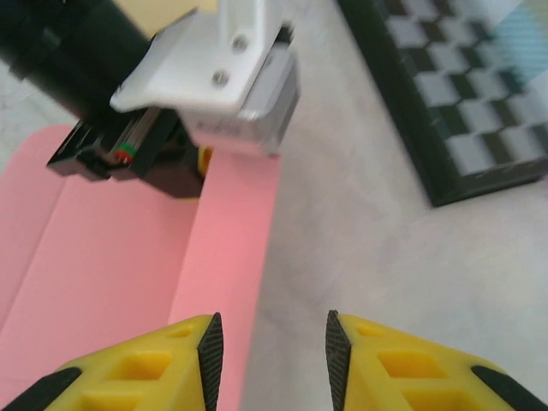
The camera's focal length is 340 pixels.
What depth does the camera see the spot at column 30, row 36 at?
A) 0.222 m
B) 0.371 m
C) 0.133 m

C)

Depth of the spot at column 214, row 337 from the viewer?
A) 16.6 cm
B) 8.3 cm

B)

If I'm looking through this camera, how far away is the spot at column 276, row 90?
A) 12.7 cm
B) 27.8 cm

A)

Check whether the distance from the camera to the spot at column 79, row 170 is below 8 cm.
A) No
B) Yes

A)

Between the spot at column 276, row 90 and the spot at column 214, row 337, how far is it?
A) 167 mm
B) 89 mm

B)

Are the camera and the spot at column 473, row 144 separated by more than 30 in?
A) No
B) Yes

A)

